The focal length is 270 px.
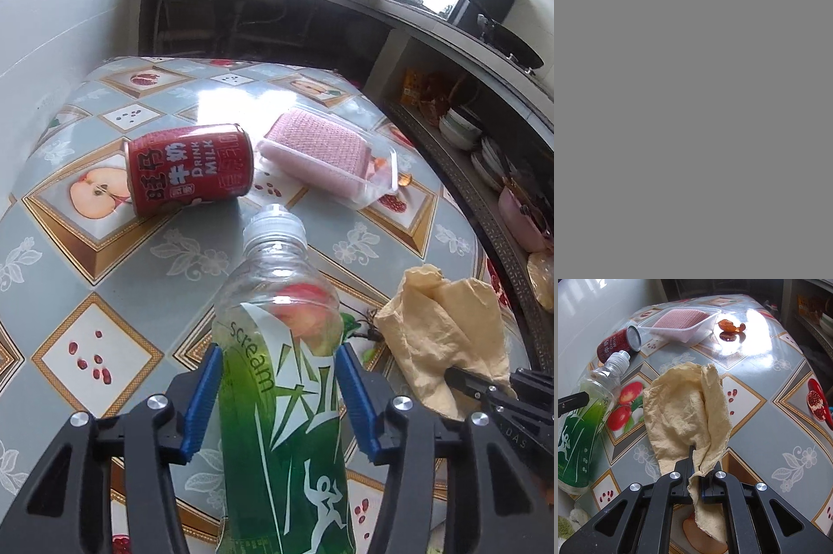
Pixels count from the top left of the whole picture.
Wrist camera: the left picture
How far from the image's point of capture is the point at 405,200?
301mm

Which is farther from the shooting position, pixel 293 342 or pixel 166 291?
pixel 166 291

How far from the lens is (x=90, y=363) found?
0.442 feet

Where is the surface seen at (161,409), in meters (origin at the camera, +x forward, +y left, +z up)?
(0.070, 0.035, -0.040)

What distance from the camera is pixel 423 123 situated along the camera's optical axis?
79.3 cm

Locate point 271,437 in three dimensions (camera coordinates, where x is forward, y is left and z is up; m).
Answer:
(0.094, 0.002, -0.062)

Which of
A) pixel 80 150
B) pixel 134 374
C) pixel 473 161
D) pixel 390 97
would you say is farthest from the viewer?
pixel 390 97

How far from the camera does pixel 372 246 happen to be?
0.246 metres

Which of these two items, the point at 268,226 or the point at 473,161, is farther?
the point at 473,161

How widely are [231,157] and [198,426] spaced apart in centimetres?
16.9

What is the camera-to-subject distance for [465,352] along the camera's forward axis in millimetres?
177

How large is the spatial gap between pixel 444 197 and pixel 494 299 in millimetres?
220

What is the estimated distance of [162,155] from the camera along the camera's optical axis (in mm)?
159

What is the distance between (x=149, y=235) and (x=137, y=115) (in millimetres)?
207

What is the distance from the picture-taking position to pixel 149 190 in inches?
6.46

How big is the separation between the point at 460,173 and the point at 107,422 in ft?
3.198

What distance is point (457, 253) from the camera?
279mm
